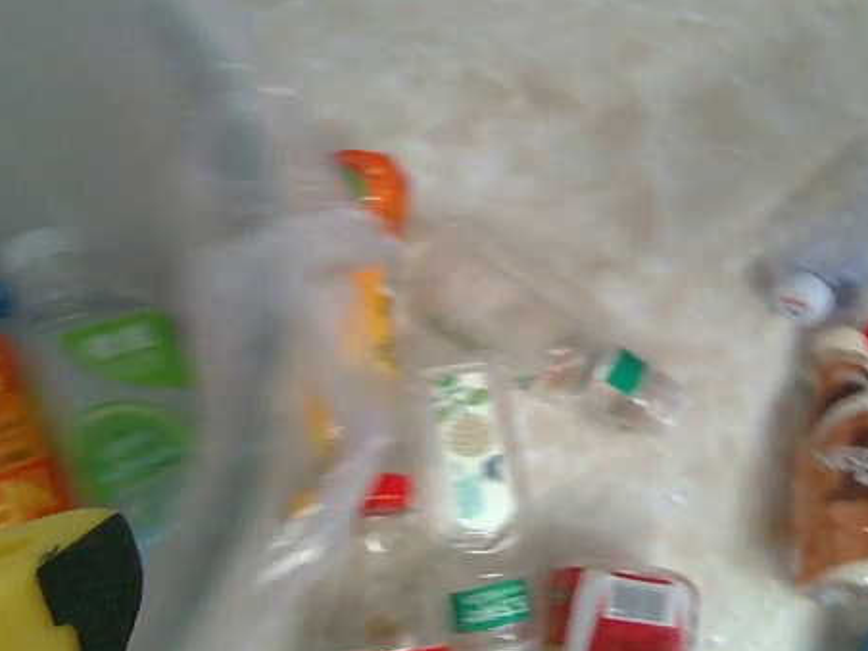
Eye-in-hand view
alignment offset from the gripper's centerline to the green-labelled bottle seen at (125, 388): 0.15 m to the left, 0.10 m down
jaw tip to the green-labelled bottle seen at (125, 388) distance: 0.25 m
